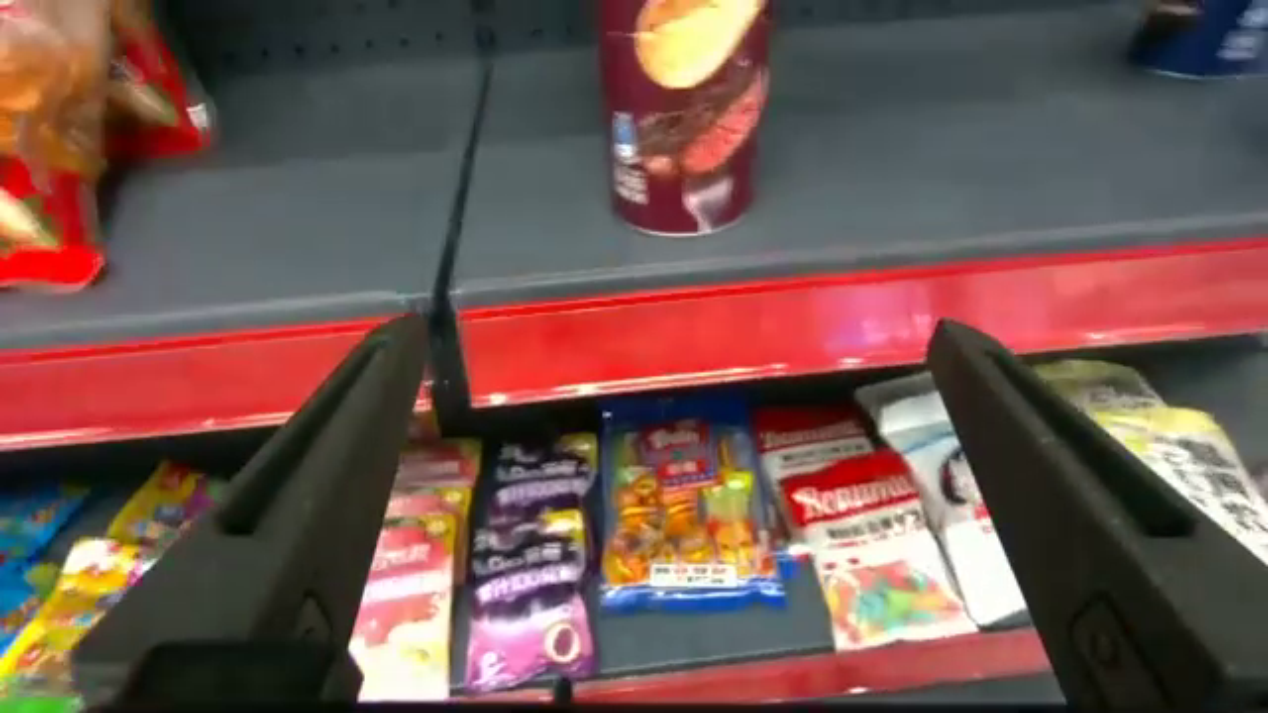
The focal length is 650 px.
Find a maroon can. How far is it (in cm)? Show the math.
Position in the image: (682, 119)
Opposite edges: (609, 117), (761, 117)
Size in the image = 761 - 609 = 152 px
Physical size ≈ 6.1 cm
Distance = focal length × physical size / size in the image = 650 × 6.1 / 152 = 26.1 cm
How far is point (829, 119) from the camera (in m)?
0.365
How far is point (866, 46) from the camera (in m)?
0.452
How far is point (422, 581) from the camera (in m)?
0.614
